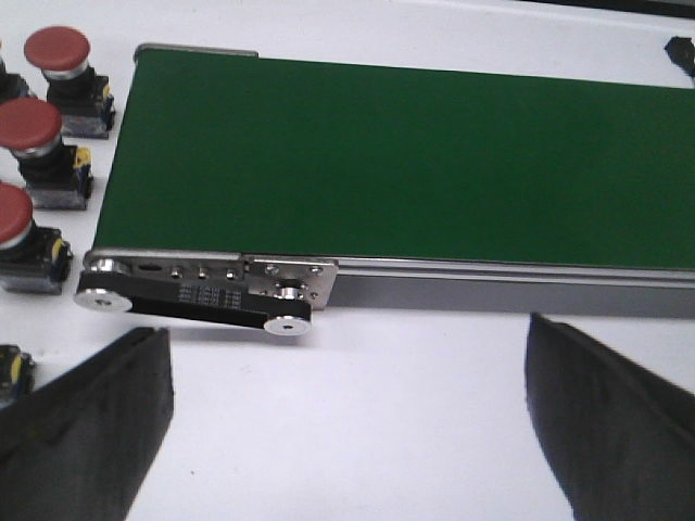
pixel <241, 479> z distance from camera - 29.6 cm.
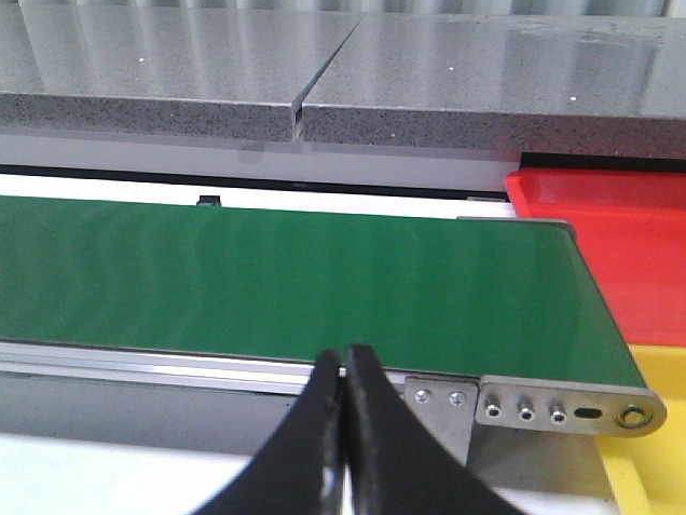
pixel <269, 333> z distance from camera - 27.3 cm.
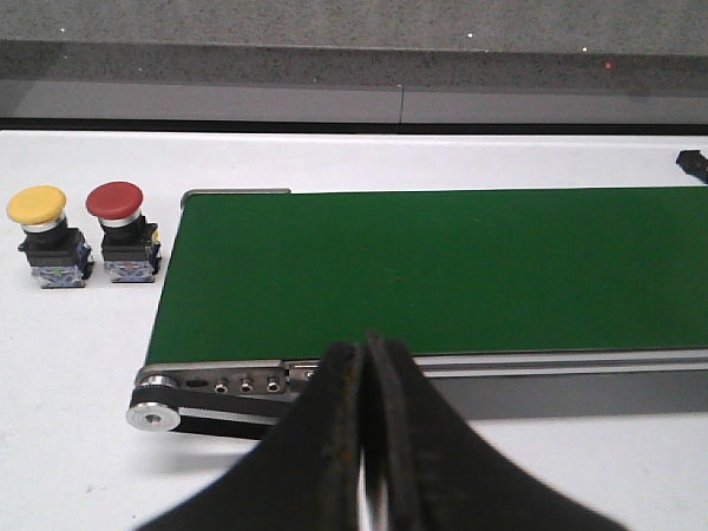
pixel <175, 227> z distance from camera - 50.6 cm.
